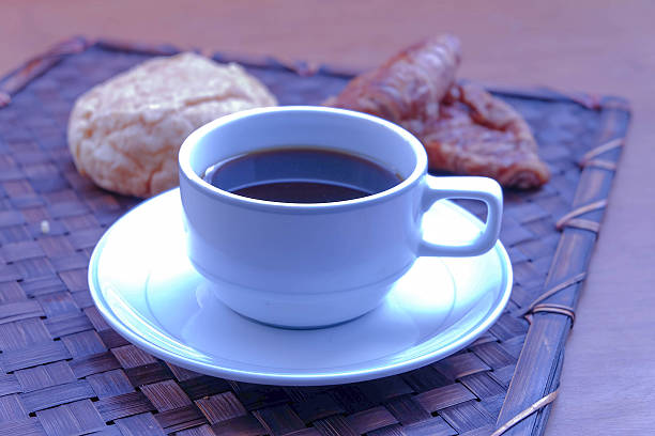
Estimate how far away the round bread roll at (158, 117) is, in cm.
74.5
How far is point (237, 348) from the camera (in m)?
0.625
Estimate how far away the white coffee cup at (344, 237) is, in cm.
60.9
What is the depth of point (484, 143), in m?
0.781
